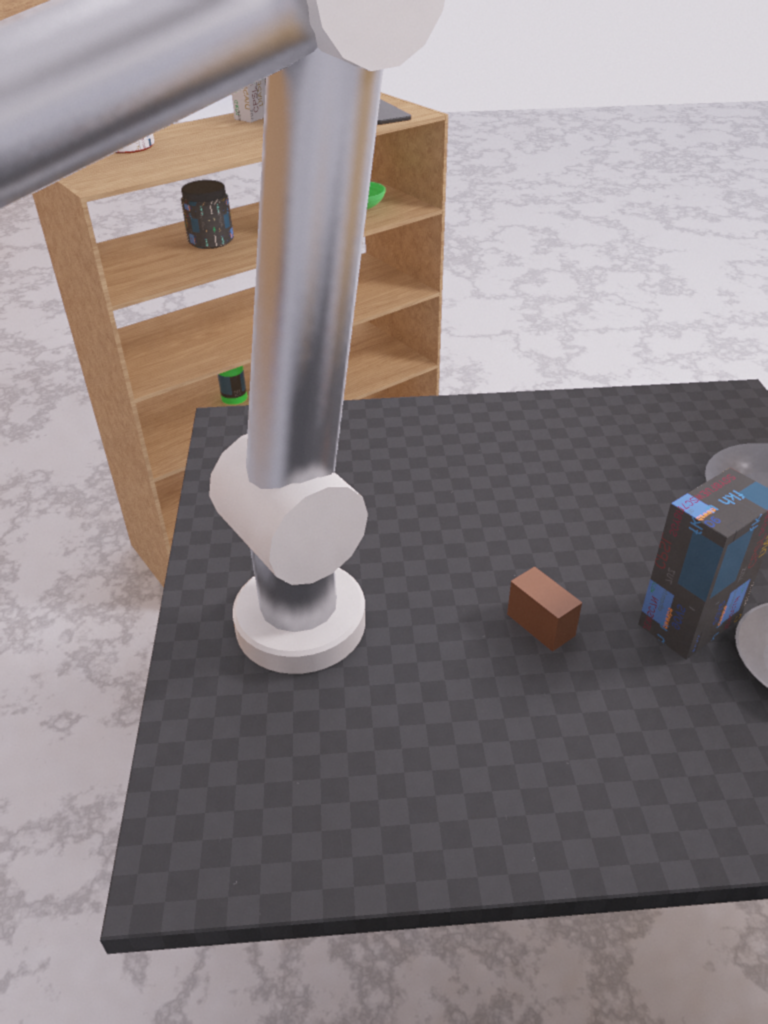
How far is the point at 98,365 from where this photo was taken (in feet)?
5.033

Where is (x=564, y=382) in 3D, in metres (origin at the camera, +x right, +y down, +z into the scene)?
(0.544, -0.390, 2.499)

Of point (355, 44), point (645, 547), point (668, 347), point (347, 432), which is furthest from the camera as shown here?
point (668, 347)

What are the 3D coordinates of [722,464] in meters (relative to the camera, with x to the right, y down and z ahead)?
(0.451, -0.063, 1.105)

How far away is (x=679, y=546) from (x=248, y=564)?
1.599ft

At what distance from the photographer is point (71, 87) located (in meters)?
0.454

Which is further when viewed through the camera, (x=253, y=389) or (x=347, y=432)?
(x=347, y=432)

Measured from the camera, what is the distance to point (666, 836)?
722mm

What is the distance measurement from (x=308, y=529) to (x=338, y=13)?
406 millimetres

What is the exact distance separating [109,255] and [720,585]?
3.940 feet

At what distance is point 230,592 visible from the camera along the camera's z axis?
0.957 metres

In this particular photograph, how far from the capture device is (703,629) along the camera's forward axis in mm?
855

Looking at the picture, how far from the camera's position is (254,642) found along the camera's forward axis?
85.4 centimetres

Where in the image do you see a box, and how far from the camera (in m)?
(706,562), 0.793 m

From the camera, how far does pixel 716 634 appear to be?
0.891m

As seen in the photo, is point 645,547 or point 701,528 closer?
point 701,528

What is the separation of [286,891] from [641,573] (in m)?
0.535

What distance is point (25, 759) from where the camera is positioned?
1.516 metres
